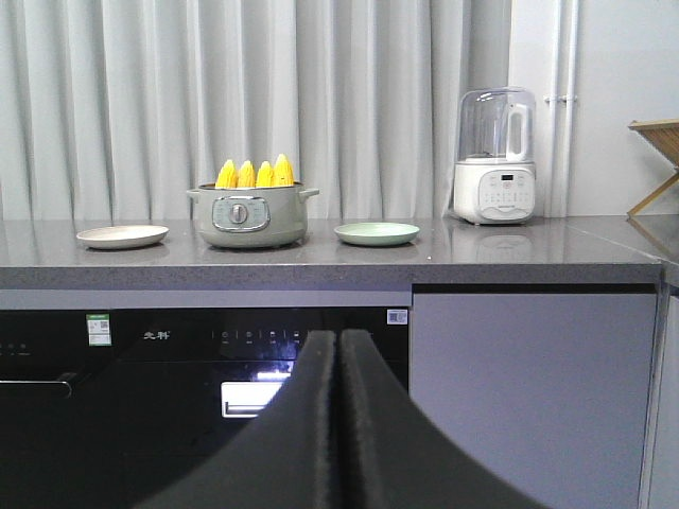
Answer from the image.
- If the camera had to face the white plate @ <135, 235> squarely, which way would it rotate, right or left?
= left
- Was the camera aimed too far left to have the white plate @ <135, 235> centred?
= no
